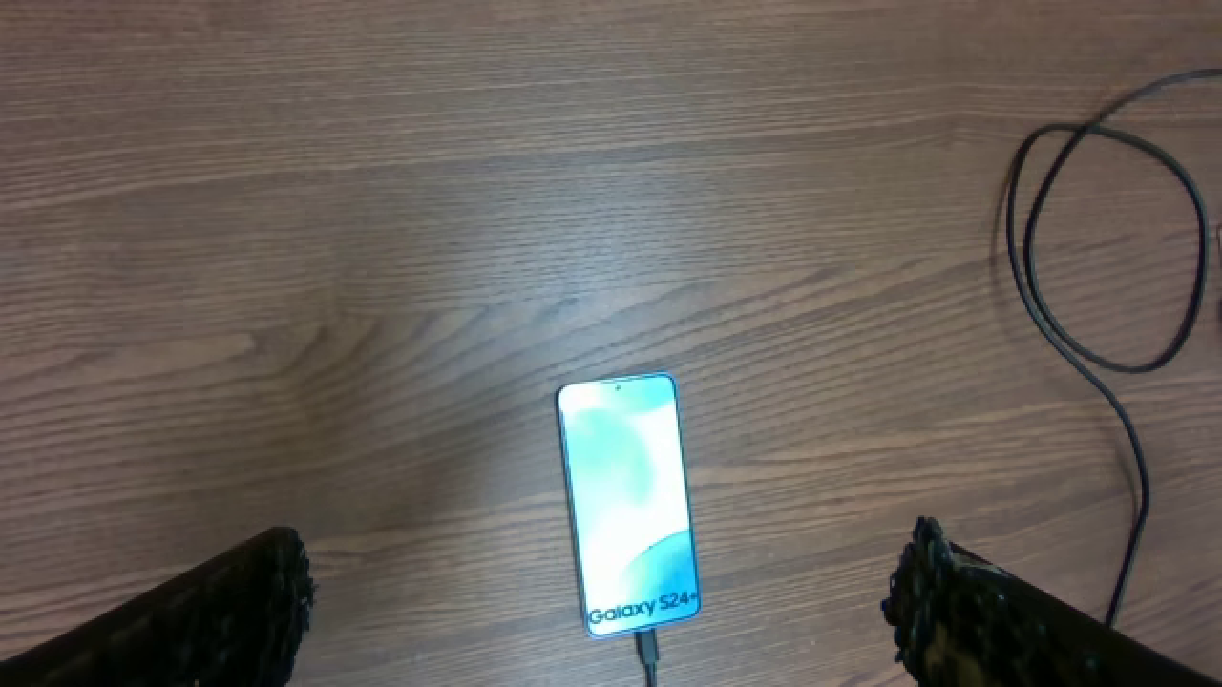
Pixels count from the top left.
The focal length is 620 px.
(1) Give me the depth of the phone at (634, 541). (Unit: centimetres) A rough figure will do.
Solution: 39 centimetres.
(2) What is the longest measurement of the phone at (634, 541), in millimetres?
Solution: 159 millimetres.
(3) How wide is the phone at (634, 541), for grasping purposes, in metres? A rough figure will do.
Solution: 0.07 metres.
